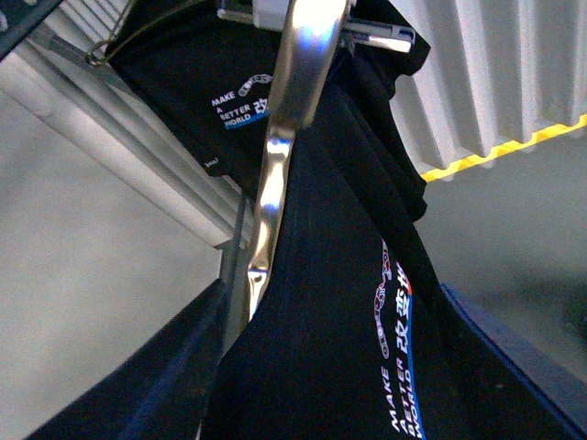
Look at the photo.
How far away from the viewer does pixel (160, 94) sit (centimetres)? 75.1 centimetres
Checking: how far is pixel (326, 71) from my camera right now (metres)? 0.139 metres
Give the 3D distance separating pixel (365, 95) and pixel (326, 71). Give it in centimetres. 66.8 centimetres
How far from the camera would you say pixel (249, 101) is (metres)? 0.814 metres
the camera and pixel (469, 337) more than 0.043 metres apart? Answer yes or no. Yes
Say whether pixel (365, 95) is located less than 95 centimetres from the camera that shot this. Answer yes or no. Yes
